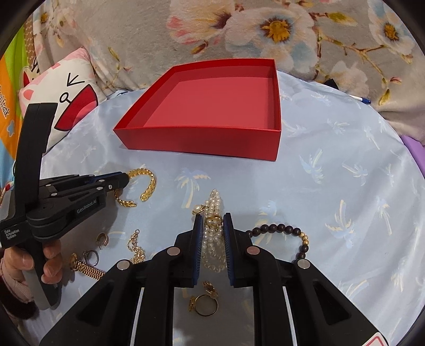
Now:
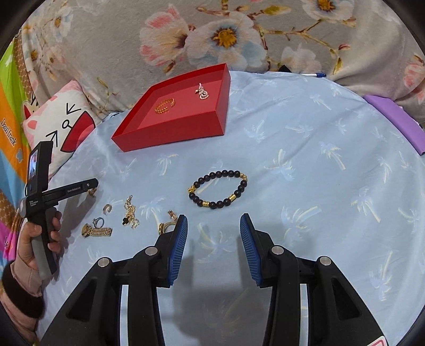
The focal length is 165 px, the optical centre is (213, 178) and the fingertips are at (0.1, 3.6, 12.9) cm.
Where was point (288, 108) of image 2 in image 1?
[343, 139]
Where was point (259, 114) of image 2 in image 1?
[314, 140]
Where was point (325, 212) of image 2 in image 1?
[371, 288]
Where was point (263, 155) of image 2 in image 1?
[325, 205]
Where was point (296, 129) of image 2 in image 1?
[352, 170]
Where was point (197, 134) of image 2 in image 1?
[238, 152]
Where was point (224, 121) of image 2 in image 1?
[278, 142]
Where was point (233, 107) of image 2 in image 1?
[282, 120]
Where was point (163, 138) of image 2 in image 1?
[187, 144]
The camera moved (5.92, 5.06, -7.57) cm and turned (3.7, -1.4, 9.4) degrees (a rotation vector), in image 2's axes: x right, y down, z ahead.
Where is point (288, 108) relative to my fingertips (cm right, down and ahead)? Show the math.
Same point in image 1: (343, 139)
Lens distortion: too large to triangulate
Estimated depth: about 26.9 cm
Right of the camera: about 14.2 cm
Down from the camera: about -13.2 cm
From the fingertips = (right, down, depth) - fingertips = (14.2, -13.2, 26.9) - (0.1, 3.6, 12.9) = (14.1, -16.8, 14.0) cm
Between the fingers? no
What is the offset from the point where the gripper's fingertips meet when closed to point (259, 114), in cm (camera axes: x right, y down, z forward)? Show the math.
Same point in image 1: (314, 140)
Lens distortion: too large to triangulate
Estimated depth: about 27.9 cm
Right of the camera: about 8.5 cm
Down from the camera: about -11.8 cm
From the fingertips = (right, down, depth) - fingertips = (8.5, -11.8, 27.9) - (0.1, 3.6, 12.9) = (8.4, -15.4, 15.0) cm
Between the fingers? no
